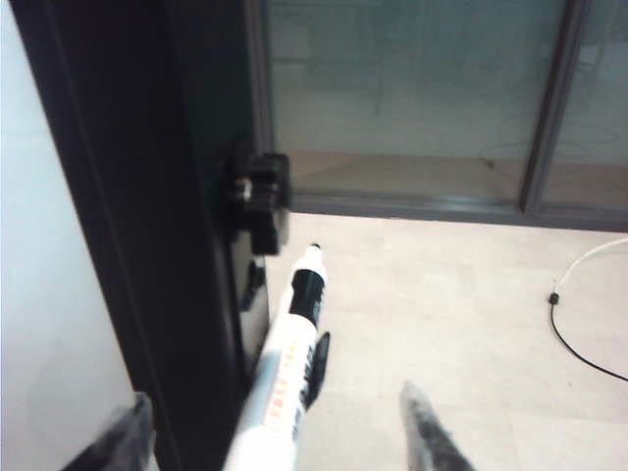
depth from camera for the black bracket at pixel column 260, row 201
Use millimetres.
90
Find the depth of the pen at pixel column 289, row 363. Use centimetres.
11.5
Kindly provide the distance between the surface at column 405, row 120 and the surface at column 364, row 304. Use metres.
0.749
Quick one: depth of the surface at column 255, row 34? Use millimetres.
1594
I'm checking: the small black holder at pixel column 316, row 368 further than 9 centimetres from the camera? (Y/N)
Y
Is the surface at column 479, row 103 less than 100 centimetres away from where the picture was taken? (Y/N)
N
